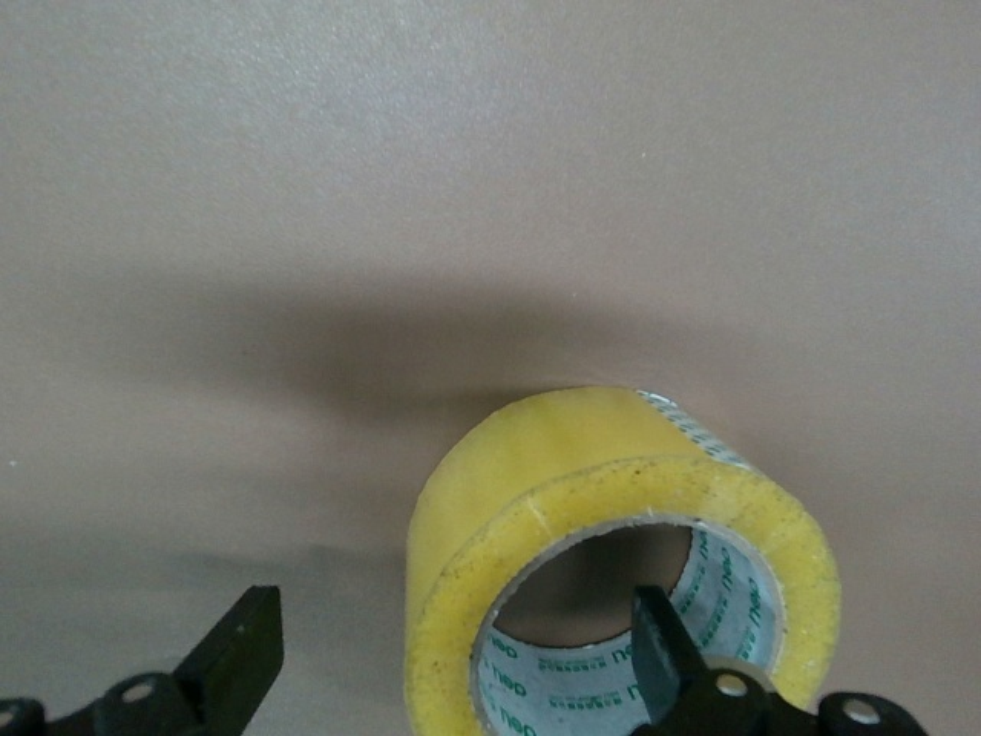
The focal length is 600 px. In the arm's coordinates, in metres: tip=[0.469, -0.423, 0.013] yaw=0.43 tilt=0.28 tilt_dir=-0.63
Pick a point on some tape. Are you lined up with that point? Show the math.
Tape: pixel (570, 466)
Spot straight below the gripper: (457, 599)
Offset right in the image ≈ 0.023 m
Offset up in the image ≈ 0.053 m
Image right, in the arm's axes = (cos(yaw), sin(yaw)) = (cos(0.43), sin(0.43)) = (0.909, 0.417)
Image up, in the arm's axes = (-sin(yaw), cos(yaw)) = (-0.417, 0.909)
Move = offset right × image right + offset up × image up = 0.023 × (0.909, 0.417) + 0.053 × (-0.417, 0.909) = (-0.001, 0.058) m
New position = tip + move = (0.469, -0.423) + (-0.001, 0.058) = (0.468, -0.365) m
Distance to move = √((-0.001)² + 0.058²) = 0.058 m
Lined up (within 0.02 m)? 0.058 ≥ 0.02, so no
